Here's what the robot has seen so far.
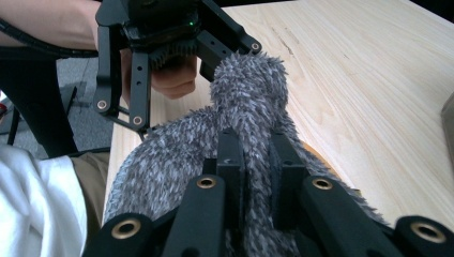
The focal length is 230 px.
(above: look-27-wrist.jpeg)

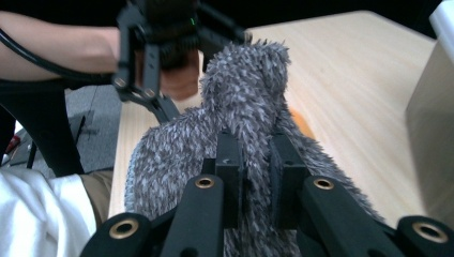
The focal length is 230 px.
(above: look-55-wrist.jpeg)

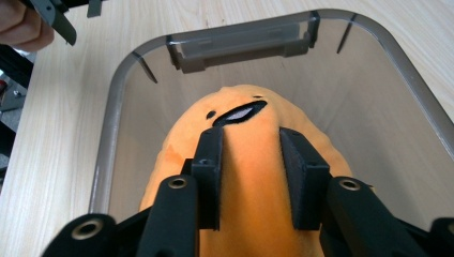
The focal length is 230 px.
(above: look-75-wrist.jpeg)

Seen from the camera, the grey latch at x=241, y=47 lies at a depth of 15.5 cm.
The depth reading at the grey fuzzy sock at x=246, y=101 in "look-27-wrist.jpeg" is 9.8 cm.
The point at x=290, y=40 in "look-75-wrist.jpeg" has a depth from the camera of 15.4 cm.
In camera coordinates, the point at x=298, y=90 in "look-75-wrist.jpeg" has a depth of 27.3 cm.
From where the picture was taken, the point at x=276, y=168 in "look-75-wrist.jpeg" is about 9.6 cm away.
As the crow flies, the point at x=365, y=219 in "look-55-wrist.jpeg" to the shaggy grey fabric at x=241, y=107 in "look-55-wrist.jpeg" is 5.6 cm.
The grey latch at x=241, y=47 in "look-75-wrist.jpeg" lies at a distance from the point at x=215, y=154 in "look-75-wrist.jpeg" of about 9.7 cm.
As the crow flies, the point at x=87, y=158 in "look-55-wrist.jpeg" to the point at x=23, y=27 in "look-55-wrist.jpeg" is 104.4 cm.
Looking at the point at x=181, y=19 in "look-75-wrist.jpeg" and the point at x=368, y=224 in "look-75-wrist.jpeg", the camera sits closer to the point at x=368, y=224 in "look-75-wrist.jpeg".
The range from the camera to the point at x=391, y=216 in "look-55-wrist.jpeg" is 21.7 cm.
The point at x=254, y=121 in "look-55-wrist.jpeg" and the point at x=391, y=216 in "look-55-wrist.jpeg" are 20.9 cm apart.
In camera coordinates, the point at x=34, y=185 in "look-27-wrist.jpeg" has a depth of 26.6 cm.
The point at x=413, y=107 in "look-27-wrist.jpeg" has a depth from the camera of 28.8 cm.
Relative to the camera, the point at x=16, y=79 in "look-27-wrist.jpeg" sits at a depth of 32.7 cm.
